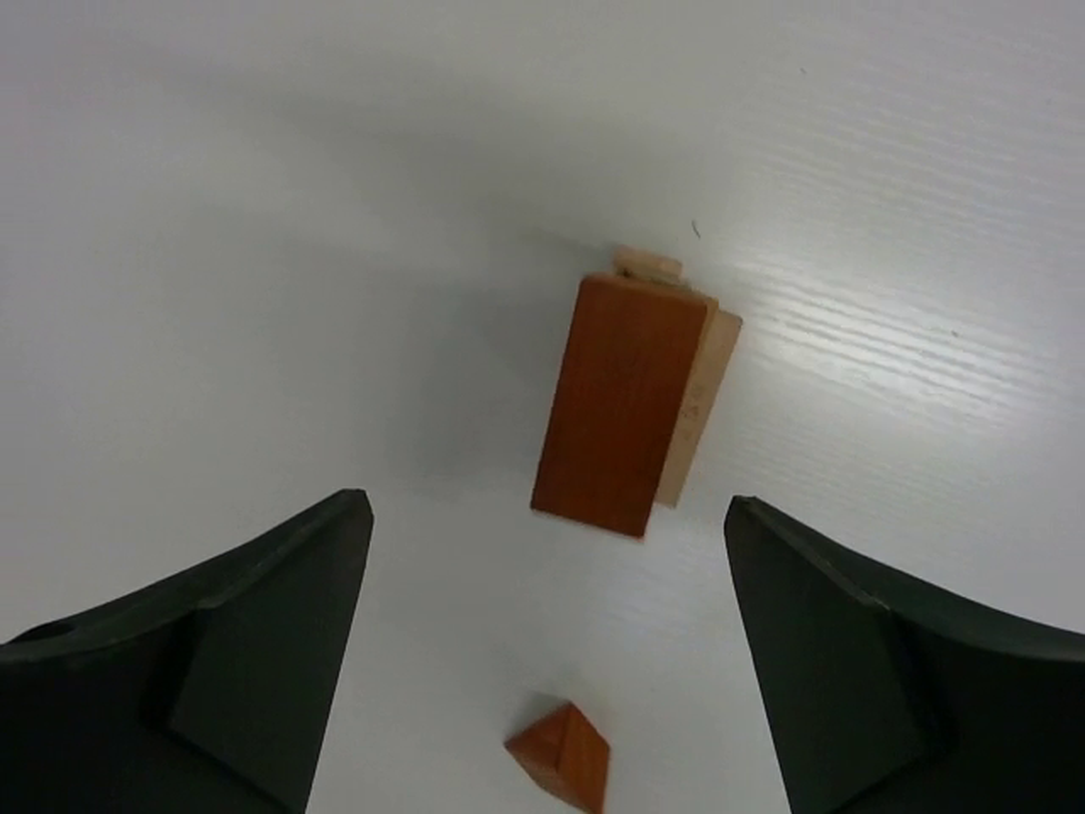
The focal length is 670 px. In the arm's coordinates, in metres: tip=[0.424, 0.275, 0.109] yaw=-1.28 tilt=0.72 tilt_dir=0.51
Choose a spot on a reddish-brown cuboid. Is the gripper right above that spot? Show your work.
Reddish-brown cuboid: at (619, 402)
Going straight down, the gripper lands at: (555, 491)
Offset right in the picture: about 0.015 m
Offset up in the picture: about 0.023 m
Picture right, in the arm's axes = (cos(yaw), sin(yaw)) = (cos(-1.28), sin(-1.28)) = (0.287, -0.958)
Picture up, in the arm's axes = (-sin(yaw), cos(yaw)) = (0.958, 0.287)
Move = offset right * picture right + offset up * picture up = 0.015 * (0.287, -0.958) + 0.023 * (0.958, 0.287) = (0.026, -0.008) m
Target = tip + move = (0.424, 0.275) + (0.026, -0.008) = (0.450, 0.267) m
Length of the move = sqrt(0.026^2 + (-0.008)^2) = 0.027 m
Lined up (within 0.02 m)? 0.027 >= 0.02, so no
